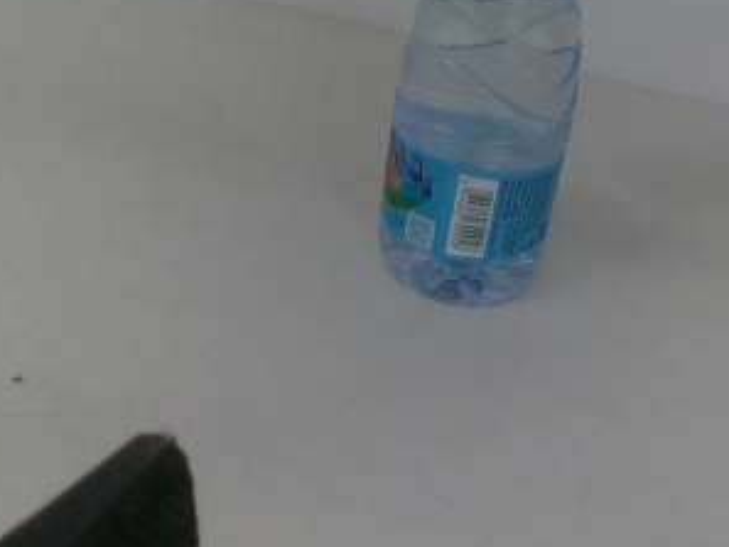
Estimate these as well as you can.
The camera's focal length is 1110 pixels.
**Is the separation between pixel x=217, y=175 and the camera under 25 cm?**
No.

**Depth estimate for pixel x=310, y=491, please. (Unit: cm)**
It's roughly 32.9 cm from the lens.

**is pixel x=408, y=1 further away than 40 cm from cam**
Yes.

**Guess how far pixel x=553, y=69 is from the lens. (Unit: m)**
Roughly 0.378 m.

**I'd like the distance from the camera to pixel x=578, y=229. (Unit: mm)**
Roughly 481 mm from the viewpoint.

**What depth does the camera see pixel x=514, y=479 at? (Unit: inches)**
The depth is 13.5 in.

